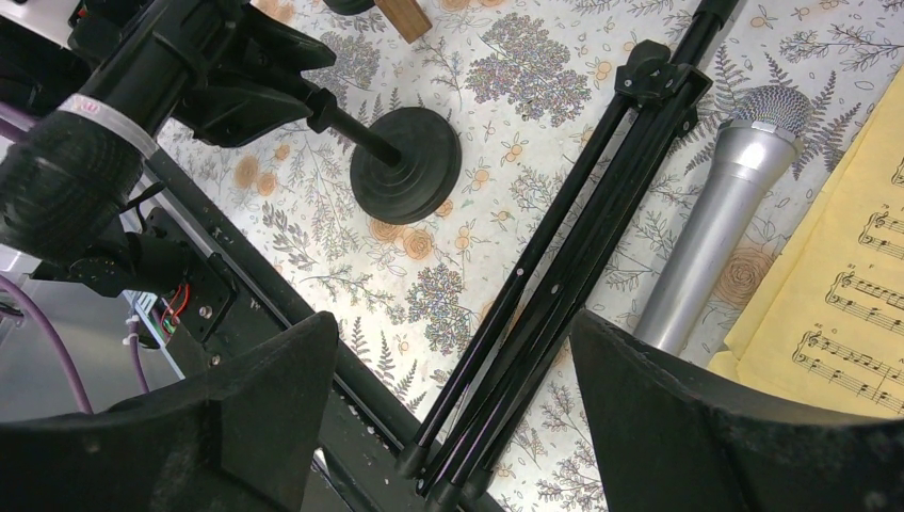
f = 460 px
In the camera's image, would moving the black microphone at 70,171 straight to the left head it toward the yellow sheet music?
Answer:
No.
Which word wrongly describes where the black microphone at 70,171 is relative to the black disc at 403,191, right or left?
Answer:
Right.
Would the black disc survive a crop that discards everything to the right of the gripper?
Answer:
Yes.
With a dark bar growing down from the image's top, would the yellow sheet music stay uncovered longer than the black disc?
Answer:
Yes.
